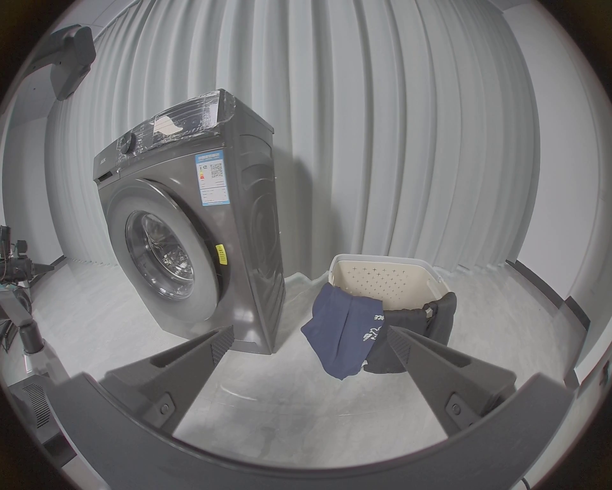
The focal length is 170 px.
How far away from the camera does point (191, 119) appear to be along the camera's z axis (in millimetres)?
236

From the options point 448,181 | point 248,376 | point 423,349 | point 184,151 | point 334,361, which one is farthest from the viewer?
point 448,181

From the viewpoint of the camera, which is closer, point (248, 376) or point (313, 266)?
point (248, 376)

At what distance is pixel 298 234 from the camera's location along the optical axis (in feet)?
3.16

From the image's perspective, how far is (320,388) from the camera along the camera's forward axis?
1.538 ft

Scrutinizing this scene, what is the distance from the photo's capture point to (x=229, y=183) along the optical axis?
304mm

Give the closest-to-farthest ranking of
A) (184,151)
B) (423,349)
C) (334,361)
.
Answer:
(423,349)
(184,151)
(334,361)

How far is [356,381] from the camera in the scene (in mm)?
481

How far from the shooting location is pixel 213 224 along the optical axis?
340 millimetres

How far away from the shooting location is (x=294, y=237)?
0.98m

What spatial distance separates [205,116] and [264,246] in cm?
38.3

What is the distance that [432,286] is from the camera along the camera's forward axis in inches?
19.44

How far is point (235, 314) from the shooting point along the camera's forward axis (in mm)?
468

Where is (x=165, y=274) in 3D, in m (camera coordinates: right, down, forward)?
(-0.531, 0.113, 0.503)

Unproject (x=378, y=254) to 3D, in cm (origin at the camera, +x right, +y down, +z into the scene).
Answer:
(42.9, 5.6, 94.7)

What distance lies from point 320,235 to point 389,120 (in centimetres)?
70.0

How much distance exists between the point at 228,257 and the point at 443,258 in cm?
136.1

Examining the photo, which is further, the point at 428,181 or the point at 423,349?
the point at 428,181

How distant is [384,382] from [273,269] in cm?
60.2

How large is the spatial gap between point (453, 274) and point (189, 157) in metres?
1.60

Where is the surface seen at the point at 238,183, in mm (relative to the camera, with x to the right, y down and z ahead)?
(-147, -133, 333)

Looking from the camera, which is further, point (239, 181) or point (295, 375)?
point (295, 375)

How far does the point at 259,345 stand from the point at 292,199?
28.02 inches
